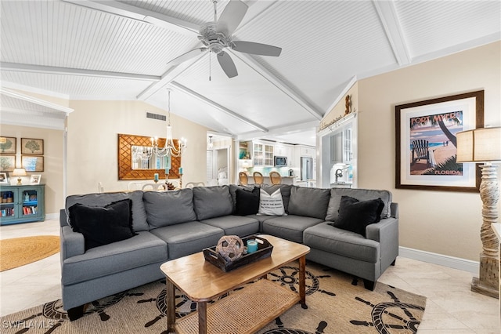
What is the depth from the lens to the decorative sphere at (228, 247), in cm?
164.7
